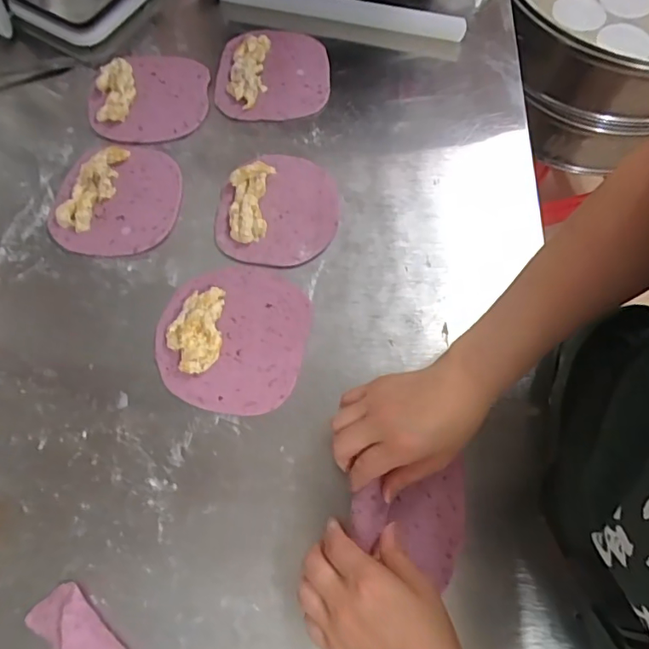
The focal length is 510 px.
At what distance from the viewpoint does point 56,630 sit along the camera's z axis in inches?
15.20

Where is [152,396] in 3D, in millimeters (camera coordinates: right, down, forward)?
(-160, 67, 473)

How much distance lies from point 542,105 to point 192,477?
83.9 cm

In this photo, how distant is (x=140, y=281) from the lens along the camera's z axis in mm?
520

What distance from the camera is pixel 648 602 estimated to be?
253 mm

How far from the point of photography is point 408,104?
0.606m

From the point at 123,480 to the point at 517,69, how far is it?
630 mm

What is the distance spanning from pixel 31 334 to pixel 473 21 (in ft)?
2.132

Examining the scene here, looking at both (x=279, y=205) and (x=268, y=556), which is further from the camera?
(x=279, y=205)

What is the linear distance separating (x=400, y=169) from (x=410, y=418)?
0.315 metres

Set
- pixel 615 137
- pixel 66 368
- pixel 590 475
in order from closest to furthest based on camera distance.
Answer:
pixel 590 475 → pixel 66 368 → pixel 615 137

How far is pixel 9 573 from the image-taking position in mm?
417

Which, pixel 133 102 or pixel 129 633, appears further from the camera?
pixel 133 102

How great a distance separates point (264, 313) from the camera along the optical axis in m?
0.501

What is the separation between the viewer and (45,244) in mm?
530

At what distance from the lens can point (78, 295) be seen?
1.676 ft

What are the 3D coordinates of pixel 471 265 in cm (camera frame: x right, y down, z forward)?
(15.2, -6.1, 52.4)

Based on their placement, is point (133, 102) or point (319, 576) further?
point (133, 102)

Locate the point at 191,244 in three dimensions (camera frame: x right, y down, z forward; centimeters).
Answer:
(-13.9, -8.4, 53.0)

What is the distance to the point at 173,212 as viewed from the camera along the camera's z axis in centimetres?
54.1

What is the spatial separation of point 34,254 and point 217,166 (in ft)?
0.699

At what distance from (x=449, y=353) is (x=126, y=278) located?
0.331 meters

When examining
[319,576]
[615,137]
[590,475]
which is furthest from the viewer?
[615,137]
